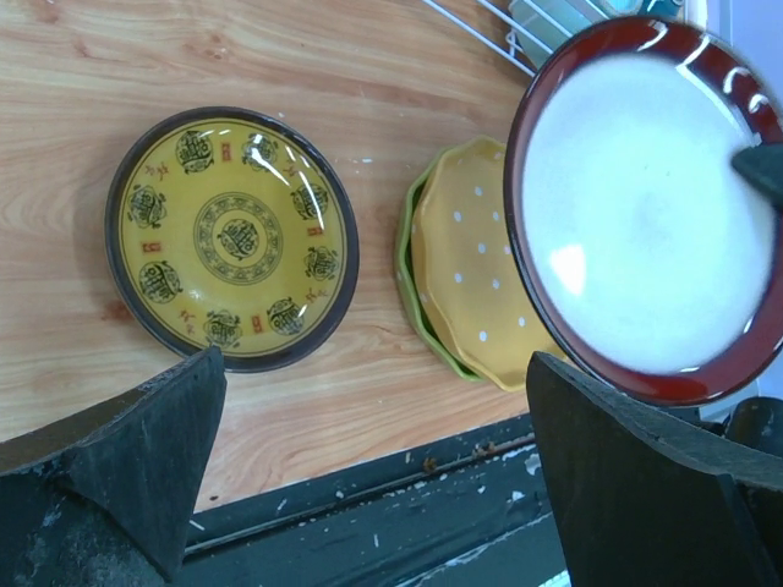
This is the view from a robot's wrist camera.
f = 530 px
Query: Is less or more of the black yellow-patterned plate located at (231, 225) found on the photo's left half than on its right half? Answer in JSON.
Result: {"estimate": "more"}
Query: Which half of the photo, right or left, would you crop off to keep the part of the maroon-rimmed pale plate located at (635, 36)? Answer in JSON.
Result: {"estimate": "left"}
